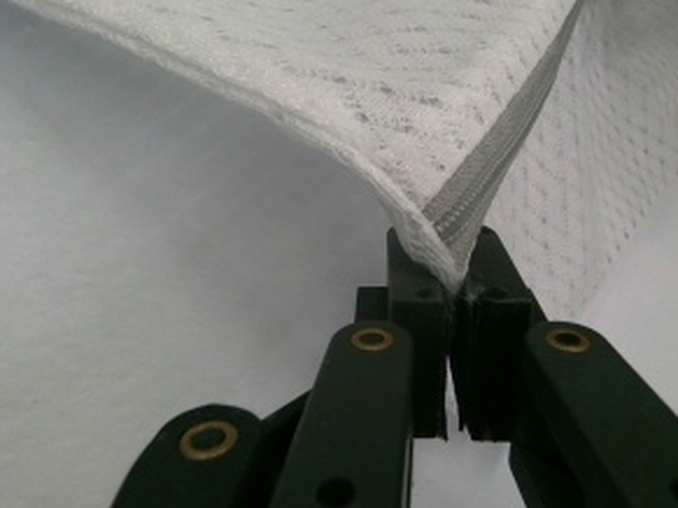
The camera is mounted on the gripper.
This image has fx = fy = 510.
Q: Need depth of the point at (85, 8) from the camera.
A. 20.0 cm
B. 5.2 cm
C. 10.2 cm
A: C.
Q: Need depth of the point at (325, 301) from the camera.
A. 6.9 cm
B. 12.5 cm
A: B.
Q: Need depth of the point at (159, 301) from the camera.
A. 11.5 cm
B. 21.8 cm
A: A.
